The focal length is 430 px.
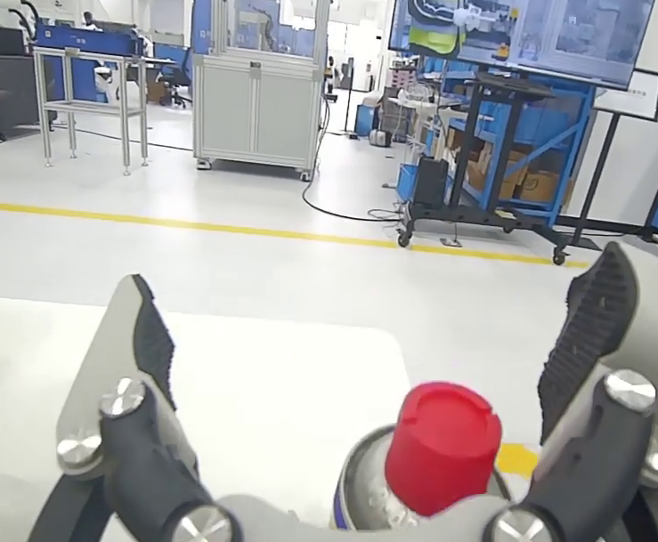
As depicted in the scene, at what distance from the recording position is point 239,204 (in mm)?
2977

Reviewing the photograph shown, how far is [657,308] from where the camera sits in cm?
7.5

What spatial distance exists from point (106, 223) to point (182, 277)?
0.86 m

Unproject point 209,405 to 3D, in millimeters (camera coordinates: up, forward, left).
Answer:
(-118, 392, 106)

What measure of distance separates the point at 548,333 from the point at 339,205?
1.79 metres

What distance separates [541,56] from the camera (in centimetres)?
208.9

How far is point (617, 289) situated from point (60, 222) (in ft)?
9.51

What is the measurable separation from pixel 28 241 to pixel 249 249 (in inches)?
42.46

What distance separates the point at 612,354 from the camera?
0.08m

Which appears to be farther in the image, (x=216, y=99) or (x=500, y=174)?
(x=216, y=99)

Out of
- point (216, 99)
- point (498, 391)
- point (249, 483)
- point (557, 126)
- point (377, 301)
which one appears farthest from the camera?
point (216, 99)

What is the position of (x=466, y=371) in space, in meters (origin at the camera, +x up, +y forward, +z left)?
(-0.358, 1.476, -0.474)

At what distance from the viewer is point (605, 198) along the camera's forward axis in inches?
108.16

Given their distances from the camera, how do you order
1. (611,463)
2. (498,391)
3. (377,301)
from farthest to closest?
(377,301), (498,391), (611,463)

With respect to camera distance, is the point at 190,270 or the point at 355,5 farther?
the point at 355,5

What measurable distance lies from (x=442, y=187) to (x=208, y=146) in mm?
2266

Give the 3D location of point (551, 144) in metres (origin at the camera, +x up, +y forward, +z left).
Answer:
(0.804, 2.515, -1.399)

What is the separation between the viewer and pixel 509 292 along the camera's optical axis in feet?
6.61

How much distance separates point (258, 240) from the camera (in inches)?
95.60

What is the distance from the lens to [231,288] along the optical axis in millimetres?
1927

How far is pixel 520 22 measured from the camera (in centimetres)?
204.9

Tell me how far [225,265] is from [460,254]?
1271 mm
